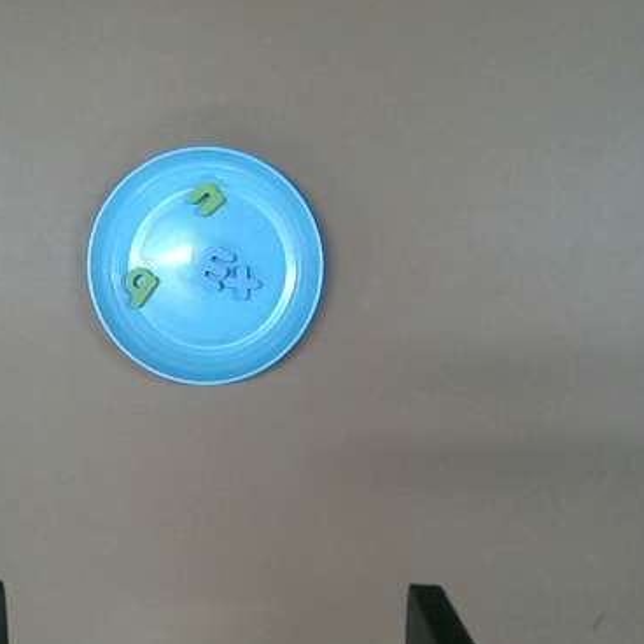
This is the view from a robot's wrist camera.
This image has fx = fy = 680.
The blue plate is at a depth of 58.8 cm.
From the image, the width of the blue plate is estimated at 19.9 cm.
